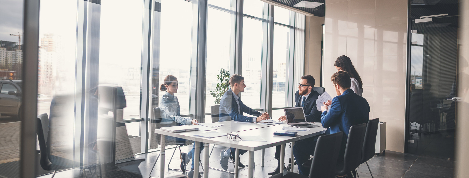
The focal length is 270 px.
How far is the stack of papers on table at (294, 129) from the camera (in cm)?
311.3
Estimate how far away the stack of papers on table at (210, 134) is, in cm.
267.6
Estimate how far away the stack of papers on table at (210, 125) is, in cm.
331.2
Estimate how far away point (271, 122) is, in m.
3.756
